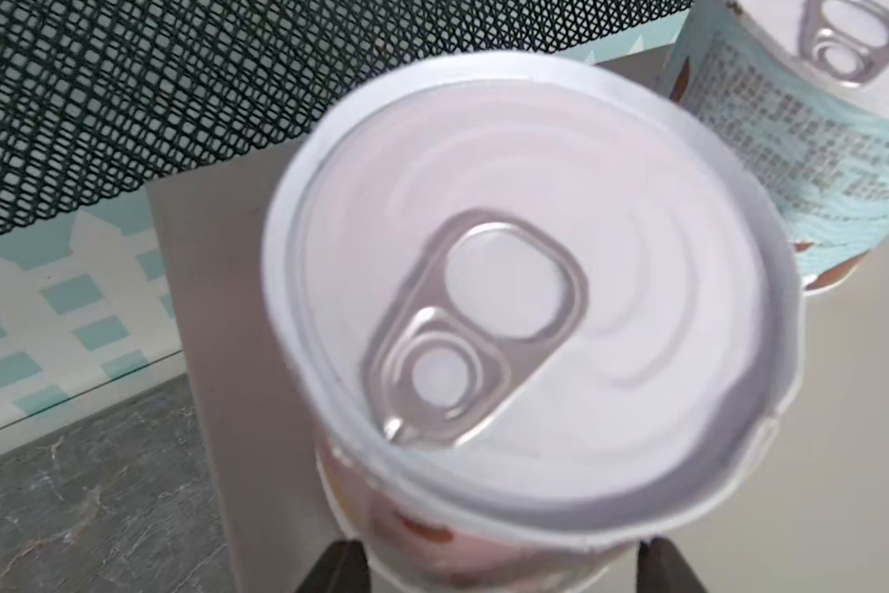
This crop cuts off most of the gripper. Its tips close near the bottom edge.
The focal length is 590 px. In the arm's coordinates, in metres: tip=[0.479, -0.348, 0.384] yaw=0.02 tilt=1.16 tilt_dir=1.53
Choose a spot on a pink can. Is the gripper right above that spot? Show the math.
Pink can: pixel (533, 315)
Where the gripper would land: (492, 579)
Offset right in the image ≈ 0.000 m
Offset up in the image ≈ 0.021 m
Image right, in the arm's axes = (cos(yaw), sin(yaw)) = (cos(0.02), sin(0.02)) = (1.000, 0.020)
Image up, in the arm's axes = (-sin(yaw), cos(yaw)) = (-0.020, 1.000)
Move = offset right × image right + offset up × image up = 0.000 × (1.000, 0.020) + 0.021 × (-0.020, 1.000) = (0.000, 0.021) m
Target = tip + move = (0.479, -0.348) + (0.000, 0.021) = (0.479, -0.327) m
Length of the move = √(0.000² + 0.021²) = 0.021 m
Lined up (within 0.02 m)? 0.021 ≥ 0.02, so no
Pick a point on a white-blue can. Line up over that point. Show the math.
White-blue can: pixel (866, 32)
Where the gripper would land: (492, 579)
Offset right in the image ≈ 0.079 m
Offset up in the image ≈ 0.093 m
Image right, in the arm's axes = (cos(yaw), sin(yaw)) = (cos(0.02), sin(0.02)) = (1.000, 0.020)
Image up, in the arm's axes = (-sin(yaw), cos(yaw)) = (-0.020, 1.000)
Move = offset right × image right + offset up × image up = 0.079 × (1.000, 0.020) + 0.093 × (-0.020, 1.000) = (0.077, 0.095) m
Target = tip + move = (0.479, -0.348) + (0.077, 0.095) = (0.556, -0.253) m
Length of the move = √(0.077² + 0.095²) = 0.122 m
Lined up to begin with (within 0.02 m)? 0.122 ≥ 0.02, so no
